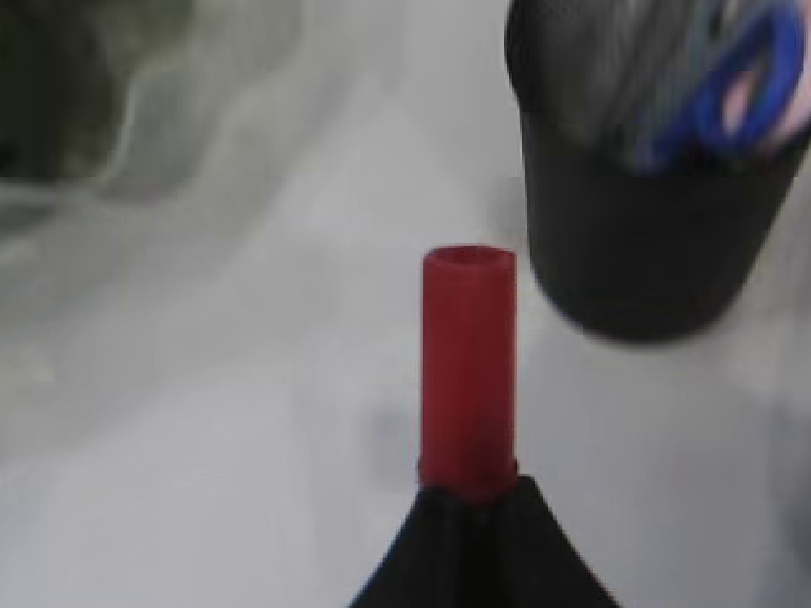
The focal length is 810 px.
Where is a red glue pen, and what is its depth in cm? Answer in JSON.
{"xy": [471, 364], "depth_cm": 9.8}
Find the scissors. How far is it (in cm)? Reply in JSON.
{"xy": [742, 81], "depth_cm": 19.8}
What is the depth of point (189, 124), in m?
0.330
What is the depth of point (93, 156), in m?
0.327
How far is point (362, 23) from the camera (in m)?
0.338
